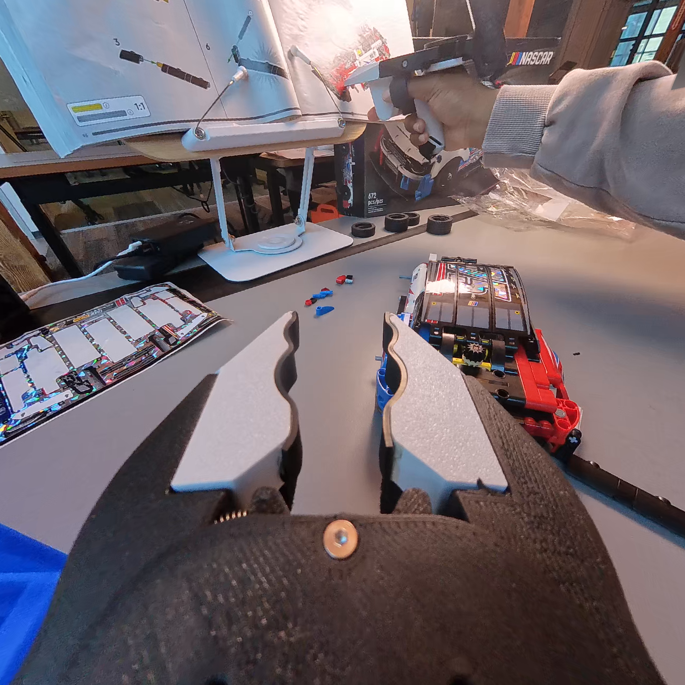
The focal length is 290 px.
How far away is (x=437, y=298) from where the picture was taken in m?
0.22

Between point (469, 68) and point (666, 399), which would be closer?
point (666, 399)

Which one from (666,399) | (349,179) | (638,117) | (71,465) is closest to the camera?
(71,465)

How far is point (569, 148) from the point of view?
0.30 metres

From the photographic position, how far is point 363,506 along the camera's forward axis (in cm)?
16.8

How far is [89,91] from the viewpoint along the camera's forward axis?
0.26m

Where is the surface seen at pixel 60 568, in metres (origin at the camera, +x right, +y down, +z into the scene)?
(-0.103, 0.083, 0.105)

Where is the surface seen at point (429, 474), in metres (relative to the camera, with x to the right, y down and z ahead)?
(0.020, 0.030, 0.065)

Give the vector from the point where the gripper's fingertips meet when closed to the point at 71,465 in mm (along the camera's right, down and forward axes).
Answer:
(-182, 97, 40)

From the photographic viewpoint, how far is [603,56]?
14.112 feet

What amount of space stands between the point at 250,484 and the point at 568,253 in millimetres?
534

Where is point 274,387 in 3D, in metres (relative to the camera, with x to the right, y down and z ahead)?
(-0.021, 0.014, 0.087)

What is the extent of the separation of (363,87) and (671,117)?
0.36 m

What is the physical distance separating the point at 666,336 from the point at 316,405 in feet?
1.12

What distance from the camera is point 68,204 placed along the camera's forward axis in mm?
3123

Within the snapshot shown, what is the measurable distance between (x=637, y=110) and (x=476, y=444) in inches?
14.77

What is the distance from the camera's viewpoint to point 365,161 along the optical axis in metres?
0.53

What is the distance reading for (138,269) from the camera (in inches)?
15.24

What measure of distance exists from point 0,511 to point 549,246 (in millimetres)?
648

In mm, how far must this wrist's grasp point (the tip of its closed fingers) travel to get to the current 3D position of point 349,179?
517

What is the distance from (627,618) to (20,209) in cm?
402.4

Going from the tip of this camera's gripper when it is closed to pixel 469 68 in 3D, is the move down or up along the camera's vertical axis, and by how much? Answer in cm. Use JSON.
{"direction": "up", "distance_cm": 30.5}

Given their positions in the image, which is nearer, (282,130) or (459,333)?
(459,333)

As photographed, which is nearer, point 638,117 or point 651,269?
point 638,117

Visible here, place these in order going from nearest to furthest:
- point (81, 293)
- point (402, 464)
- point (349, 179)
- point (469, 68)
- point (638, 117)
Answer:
point (402, 464) < point (638, 117) < point (469, 68) < point (81, 293) < point (349, 179)

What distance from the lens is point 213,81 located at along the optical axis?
1.017ft

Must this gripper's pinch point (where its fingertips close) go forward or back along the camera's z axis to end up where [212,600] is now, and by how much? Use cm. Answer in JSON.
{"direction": "back", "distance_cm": 11.0}
